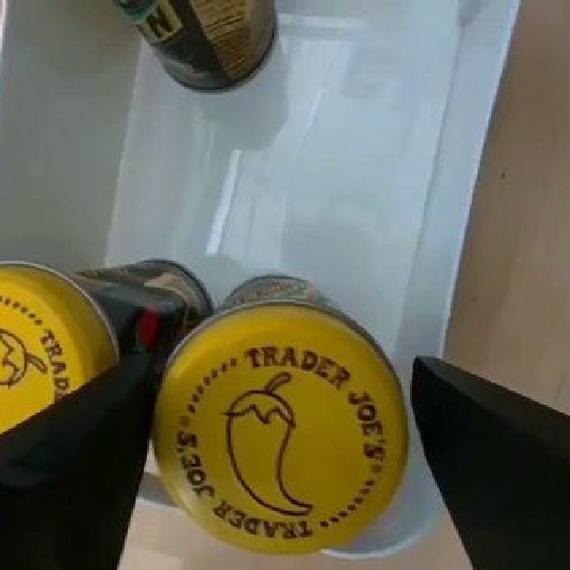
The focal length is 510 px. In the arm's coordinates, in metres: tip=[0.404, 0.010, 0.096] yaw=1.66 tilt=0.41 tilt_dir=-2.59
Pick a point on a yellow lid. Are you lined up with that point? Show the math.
Yellow lid: at (281, 437)
Where the gripper would land: (272, 379)
Offset right in the image ≈ 0.003 m
Offset up in the image ≈ -0.007 m
Image right, in the arm's axes = (cos(yaw), sin(yaw)) = (cos(1.66), sin(1.66)) = (-0.089, 0.996)
Image up, in the arm's axes = (-sin(yaw), cos(yaw)) = (-0.996, -0.089)
Move = offset right × image right + offset up × image up = 0.003 × (-0.089, 0.996) + (-0.007) × (-0.996, -0.089) = (0.007, 0.004) m
Goal = tip + move = (0.404, 0.010) + (0.007, 0.004) = (0.411, 0.014) m
Distance to move = √(0.007² + 0.004²) = 0.008 m
Lined up (within 0.02 m)? 0.008 < 0.02, so yes
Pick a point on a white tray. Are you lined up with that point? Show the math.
White tray: at (300, 174)
Where the gripper would land: (272, 379)
Offset right in the image ≈ 0.002 m
Offset up in the image ≈ 0.066 m
Image right, in the arm's axes = (cos(yaw), sin(yaw)) = (cos(1.66), sin(1.66)) = (-0.089, 0.996)
Image up, in the arm's axes = (-sin(yaw), cos(yaw)) = (-0.996, -0.089)
Move = offset right × image right + offset up × image up = 0.002 × (-0.089, 0.996) + 0.066 × (-0.996, -0.089) = (-0.066, -0.004) m
Goal = tip + move = (0.404, 0.010) + (-0.066, -0.004) = (0.338, 0.006) m
Distance to move = √((-0.066)² + (-0.004)²) = 0.066 m
Lined up (within 0.02 m)? 0.066 ≥ 0.02, so no
